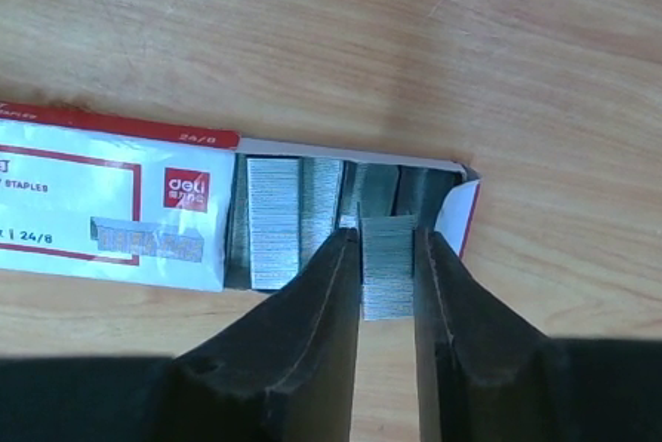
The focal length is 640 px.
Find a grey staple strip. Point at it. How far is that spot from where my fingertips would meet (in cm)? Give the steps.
Where the fingertips would meet: pixel (359, 247), depth ≈ 14.9 cm
Grey staple strip: pixel (271, 172), depth ≈ 14.7 cm
Forward = object depth − fingertip depth = 14.7 − 14.9 = -0.2 cm
Right of the fingertips ≈ -2.0 cm
Down from the fingertips ≈ -1.7 cm
Distance = √(forward² + right² + down²) = √((-0.2)² + (-2.0)² + (-1.7)²) = 2.6 cm
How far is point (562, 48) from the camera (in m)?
0.15
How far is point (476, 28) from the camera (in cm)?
14.4
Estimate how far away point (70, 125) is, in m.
0.14
